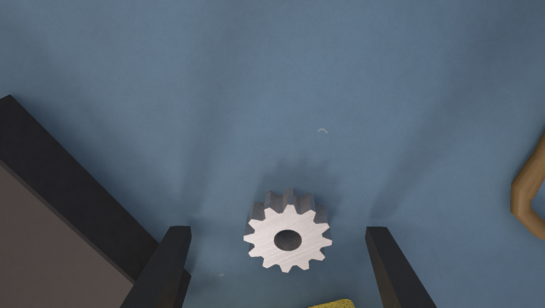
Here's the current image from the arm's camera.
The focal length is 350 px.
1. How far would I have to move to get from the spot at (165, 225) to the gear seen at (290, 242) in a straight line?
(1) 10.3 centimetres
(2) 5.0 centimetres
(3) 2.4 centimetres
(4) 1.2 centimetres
(2) 5.0 centimetres
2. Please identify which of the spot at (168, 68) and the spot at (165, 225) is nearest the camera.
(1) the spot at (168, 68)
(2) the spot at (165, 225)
(1) the spot at (168, 68)
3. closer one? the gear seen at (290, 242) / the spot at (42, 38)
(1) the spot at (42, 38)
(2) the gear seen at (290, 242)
(1) the spot at (42, 38)
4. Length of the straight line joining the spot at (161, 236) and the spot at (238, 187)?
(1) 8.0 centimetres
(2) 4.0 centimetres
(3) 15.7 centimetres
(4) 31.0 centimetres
(2) 4.0 centimetres
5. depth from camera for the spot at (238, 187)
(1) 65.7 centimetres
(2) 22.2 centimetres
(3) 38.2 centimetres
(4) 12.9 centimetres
(4) 12.9 centimetres
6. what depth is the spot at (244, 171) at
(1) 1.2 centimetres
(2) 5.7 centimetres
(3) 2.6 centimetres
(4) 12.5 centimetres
(4) 12.5 centimetres
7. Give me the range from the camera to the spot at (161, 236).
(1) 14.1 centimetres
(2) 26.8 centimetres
(1) 14.1 centimetres
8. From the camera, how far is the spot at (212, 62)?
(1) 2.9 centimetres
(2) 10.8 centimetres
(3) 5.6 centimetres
(2) 10.8 centimetres
